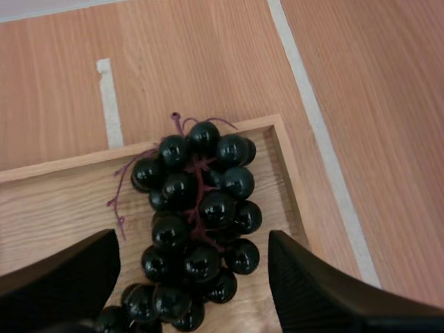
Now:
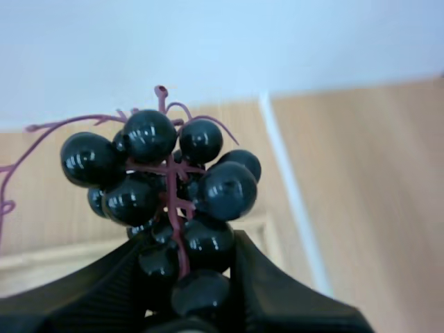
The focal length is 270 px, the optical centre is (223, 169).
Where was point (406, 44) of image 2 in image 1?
out of view
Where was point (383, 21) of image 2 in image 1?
out of view
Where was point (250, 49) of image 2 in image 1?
out of view
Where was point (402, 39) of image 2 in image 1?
out of view
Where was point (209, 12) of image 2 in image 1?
out of view
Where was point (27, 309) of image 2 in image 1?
on the gripper
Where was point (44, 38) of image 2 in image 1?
out of view
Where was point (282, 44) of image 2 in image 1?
out of view
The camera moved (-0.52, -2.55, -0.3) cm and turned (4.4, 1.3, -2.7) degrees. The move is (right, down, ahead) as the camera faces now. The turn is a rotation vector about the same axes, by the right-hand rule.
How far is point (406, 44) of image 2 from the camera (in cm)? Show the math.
Same point in image 1: out of view, so can't triangulate
Depth: about 27.2 cm
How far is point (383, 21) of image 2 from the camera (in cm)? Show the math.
Same point in image 1: out of view, so can't triangulate
Depth: about 27.6 cm
